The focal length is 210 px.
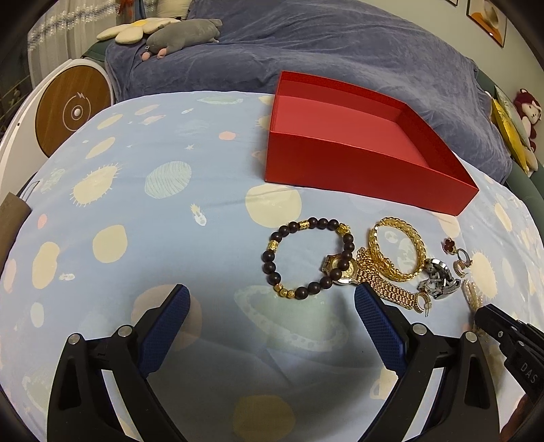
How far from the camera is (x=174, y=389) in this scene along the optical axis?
0.082 m

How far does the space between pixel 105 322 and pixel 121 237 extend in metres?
0.068

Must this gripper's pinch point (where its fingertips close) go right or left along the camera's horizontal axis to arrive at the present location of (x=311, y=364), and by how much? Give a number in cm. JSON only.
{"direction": "right", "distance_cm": 2.2}

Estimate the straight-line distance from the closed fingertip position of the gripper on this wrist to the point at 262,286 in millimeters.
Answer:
7

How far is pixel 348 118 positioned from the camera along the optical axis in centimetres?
29.0

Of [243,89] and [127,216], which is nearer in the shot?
[127,216]

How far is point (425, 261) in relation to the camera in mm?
141

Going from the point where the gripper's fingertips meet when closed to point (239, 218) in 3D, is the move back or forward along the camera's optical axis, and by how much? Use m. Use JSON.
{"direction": "forward", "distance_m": 0.025}

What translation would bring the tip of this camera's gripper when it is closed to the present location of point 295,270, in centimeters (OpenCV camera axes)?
(1.5, -0.8, 0.6)

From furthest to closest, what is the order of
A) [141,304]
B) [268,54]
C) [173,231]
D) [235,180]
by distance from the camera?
[268,54] → [235,180] → [173,231] → [141,304]

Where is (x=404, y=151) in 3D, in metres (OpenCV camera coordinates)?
(0.197, -0.116, 0.256)

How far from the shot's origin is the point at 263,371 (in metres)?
0.097

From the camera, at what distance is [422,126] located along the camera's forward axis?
25.1cm

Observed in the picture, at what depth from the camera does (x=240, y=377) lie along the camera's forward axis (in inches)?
3.66

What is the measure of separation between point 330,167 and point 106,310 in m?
0.202

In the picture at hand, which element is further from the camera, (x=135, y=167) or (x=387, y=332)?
(x=135, y=167)

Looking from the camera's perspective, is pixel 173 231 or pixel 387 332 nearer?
pixel 387 332

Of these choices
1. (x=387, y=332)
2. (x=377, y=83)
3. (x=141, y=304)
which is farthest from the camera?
(x=377, y=83)

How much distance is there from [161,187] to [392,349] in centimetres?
19.9

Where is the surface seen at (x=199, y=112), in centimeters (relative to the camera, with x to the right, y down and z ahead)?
(-10.7, -16.8, 25.8)

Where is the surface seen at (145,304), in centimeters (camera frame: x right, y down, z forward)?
(-8.1, 4.8, 10.9)

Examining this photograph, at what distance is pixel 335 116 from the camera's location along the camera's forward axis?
286 millimetres

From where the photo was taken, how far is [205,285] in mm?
123

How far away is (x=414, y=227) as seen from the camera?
0.169 metres

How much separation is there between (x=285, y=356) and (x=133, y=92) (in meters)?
1.131

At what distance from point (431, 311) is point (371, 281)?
0.215 ft

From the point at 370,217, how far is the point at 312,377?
0.134m
